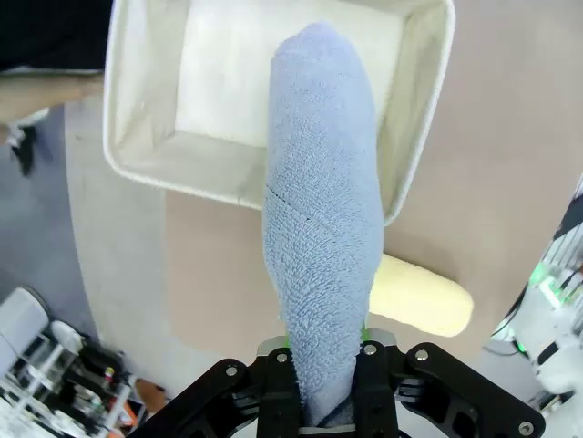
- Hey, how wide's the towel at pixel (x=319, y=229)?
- 5.4 centimeters
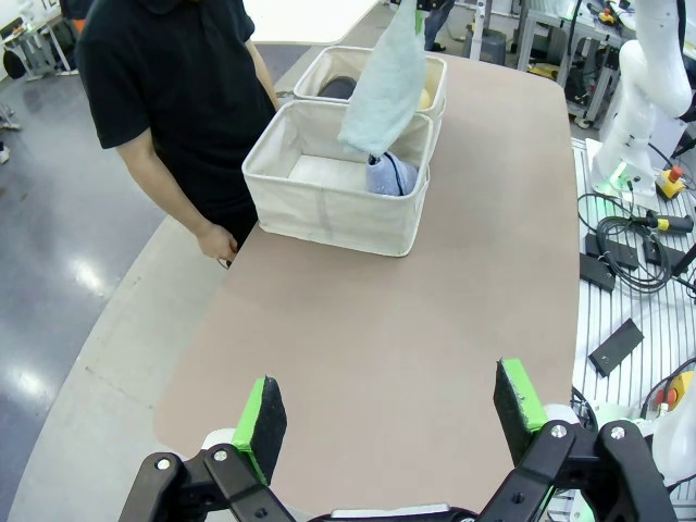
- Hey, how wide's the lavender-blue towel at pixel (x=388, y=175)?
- 5.9 centimeters
